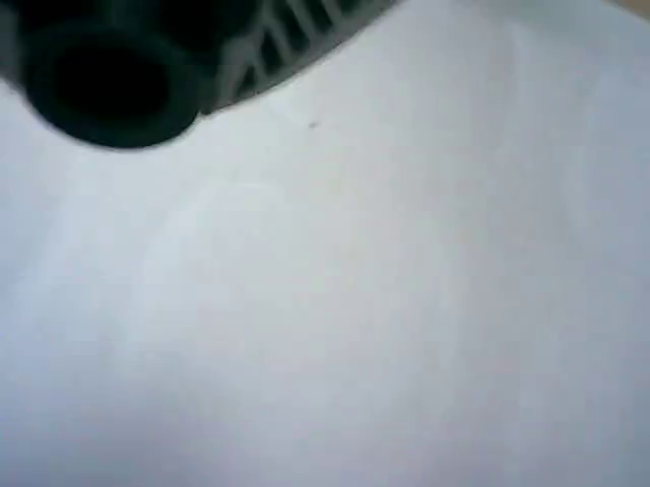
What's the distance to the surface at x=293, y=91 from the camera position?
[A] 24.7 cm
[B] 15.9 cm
[B]
